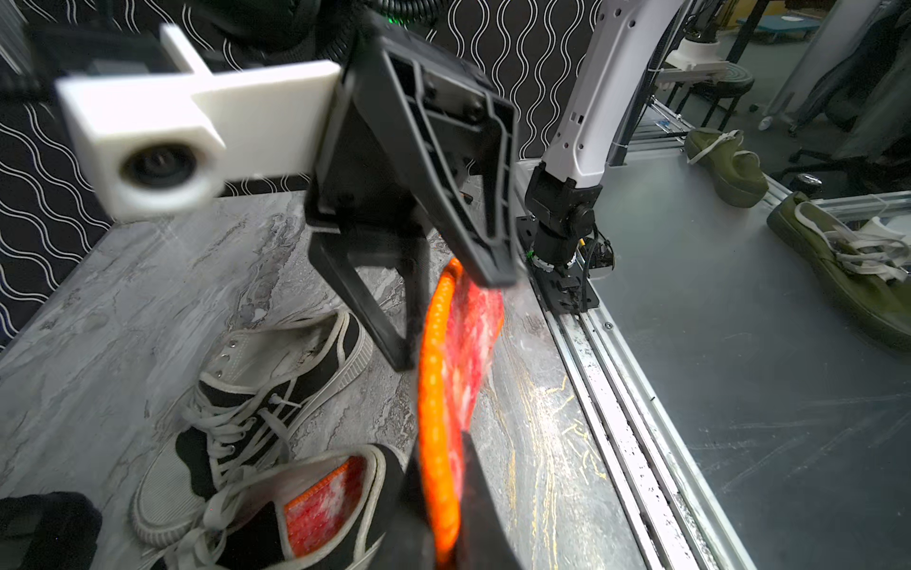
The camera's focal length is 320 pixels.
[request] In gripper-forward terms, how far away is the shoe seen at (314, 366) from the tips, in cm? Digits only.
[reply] 17.5
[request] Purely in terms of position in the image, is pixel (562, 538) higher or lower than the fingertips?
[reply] lower
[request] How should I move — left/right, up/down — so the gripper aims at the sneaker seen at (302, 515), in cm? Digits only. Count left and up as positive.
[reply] (12.4, -20.8)
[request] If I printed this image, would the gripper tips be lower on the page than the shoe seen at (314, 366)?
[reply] yes
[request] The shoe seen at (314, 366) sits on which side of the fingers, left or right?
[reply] left
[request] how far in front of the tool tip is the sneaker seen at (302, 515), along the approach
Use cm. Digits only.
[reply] 9.1
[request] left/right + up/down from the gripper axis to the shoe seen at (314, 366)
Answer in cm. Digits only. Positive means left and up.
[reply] (13.0, -13.2)
